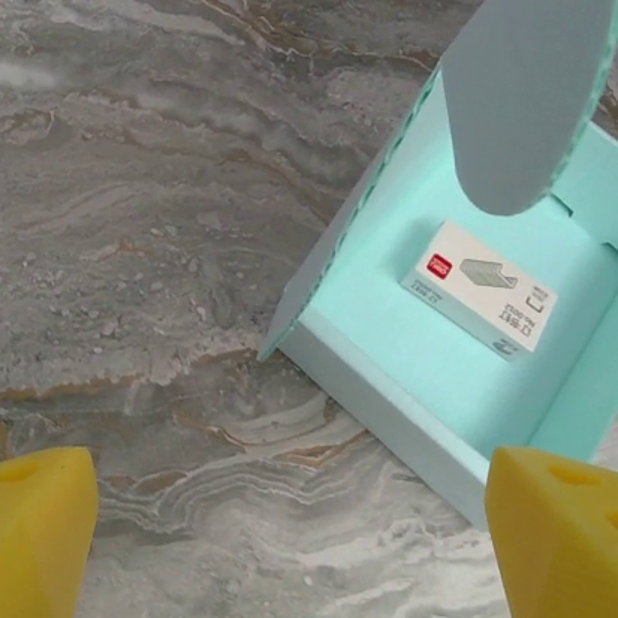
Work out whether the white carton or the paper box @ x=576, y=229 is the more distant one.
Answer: the paper box
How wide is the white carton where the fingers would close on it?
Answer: 3.2cm
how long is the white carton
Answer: 5.3cm
